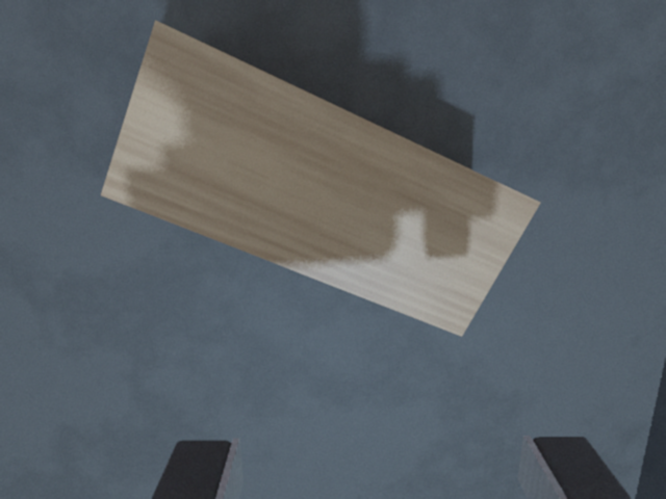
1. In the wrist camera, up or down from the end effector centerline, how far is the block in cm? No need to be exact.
5 centimeters up
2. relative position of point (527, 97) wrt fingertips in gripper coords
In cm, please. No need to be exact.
8 centimeters to the right, 8 centimeters up, 14 centimeters forward
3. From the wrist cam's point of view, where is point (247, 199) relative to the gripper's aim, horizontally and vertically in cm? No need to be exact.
4 centimeters to the left, 4 centimeters up
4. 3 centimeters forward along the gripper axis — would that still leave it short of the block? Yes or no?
Yes
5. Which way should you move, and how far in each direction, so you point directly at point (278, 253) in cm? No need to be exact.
3 centimeters to the left, 3 centimeters up
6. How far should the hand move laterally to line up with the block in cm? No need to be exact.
2 centimeters to the left
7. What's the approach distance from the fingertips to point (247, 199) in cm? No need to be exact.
7 centimeters
